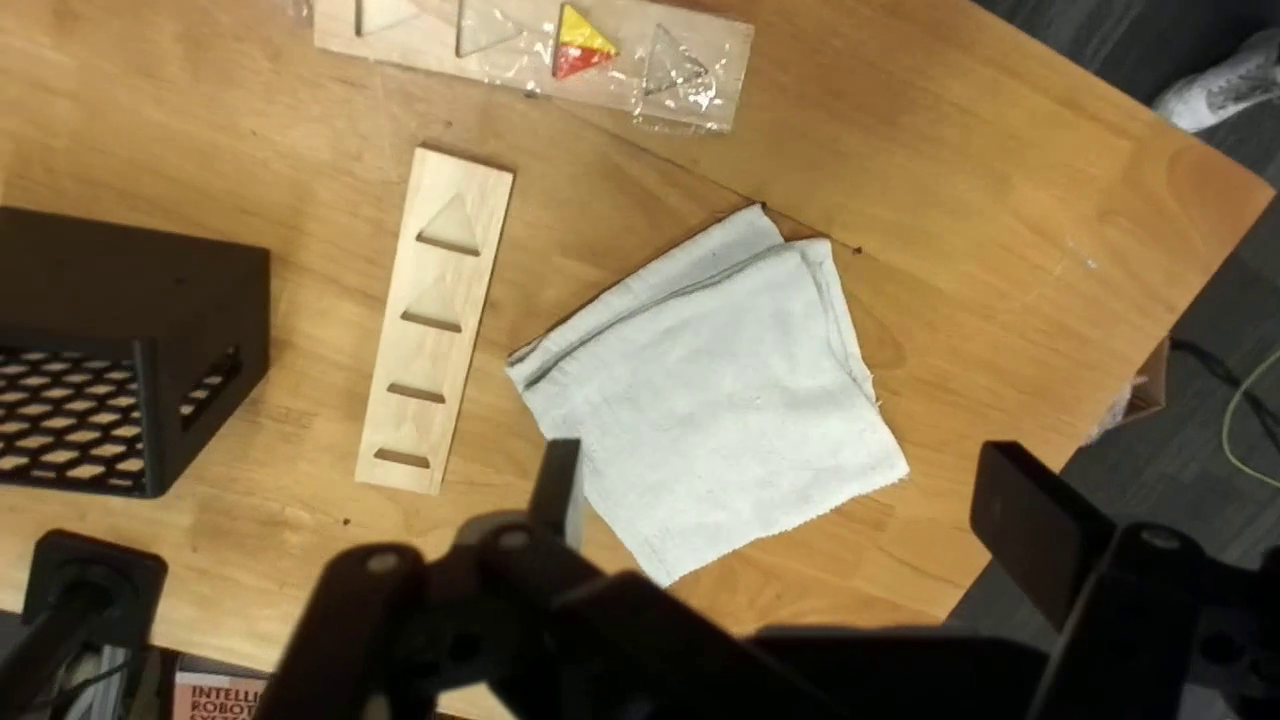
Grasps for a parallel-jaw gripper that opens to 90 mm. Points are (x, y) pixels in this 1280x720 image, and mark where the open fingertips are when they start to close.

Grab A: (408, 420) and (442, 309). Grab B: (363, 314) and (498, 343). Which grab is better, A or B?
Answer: B

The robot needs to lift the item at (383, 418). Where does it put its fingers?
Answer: [[367, 316], [494, 345]]

